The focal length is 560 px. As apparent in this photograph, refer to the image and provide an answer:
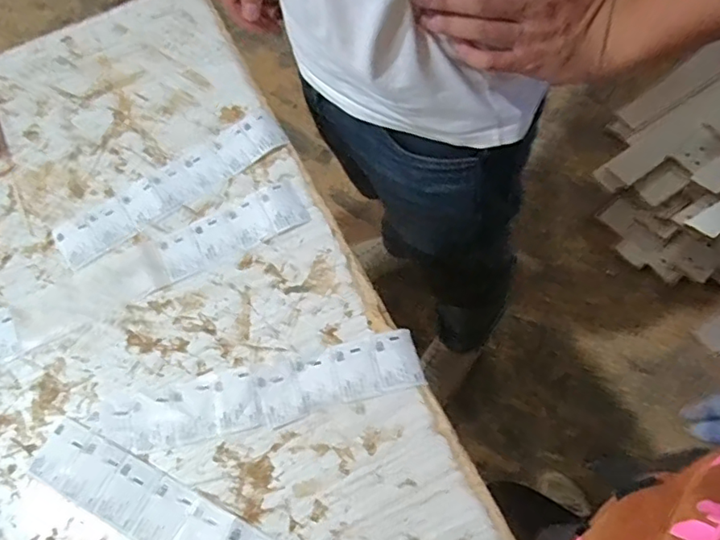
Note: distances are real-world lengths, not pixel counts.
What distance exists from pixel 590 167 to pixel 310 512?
1323 millimetres

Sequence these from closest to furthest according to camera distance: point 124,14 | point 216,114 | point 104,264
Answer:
point 104,264
point 216,114
point 124,14

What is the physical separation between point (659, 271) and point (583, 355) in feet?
1.008

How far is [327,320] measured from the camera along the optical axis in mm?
596

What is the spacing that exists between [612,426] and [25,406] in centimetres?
122.0

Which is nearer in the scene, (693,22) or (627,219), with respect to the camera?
(693,22)

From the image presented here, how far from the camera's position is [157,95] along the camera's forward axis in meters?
0.731

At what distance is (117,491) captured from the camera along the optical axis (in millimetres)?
538

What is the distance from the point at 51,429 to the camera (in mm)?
567

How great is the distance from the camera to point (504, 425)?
1.320 m

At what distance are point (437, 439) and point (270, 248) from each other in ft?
0.893

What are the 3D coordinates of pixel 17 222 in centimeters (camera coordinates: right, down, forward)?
(-40.5, -5.6, 66.7)

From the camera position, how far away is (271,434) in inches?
21.72

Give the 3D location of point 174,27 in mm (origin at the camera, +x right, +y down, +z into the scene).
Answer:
(-254, -331, 773)

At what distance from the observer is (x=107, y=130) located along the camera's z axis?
71.6cm

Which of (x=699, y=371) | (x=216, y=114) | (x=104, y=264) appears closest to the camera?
(x=104, y=264)

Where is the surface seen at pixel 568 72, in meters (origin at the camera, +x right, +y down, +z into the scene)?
(0.186, -0.176, 0.504)

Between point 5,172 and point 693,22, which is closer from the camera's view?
point 693,22

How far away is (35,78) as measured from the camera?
752 mm

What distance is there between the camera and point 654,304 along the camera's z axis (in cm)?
142.1

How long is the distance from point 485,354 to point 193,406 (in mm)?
952

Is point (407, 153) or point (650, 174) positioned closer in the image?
point (407, 153)

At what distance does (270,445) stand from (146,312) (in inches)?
7.92
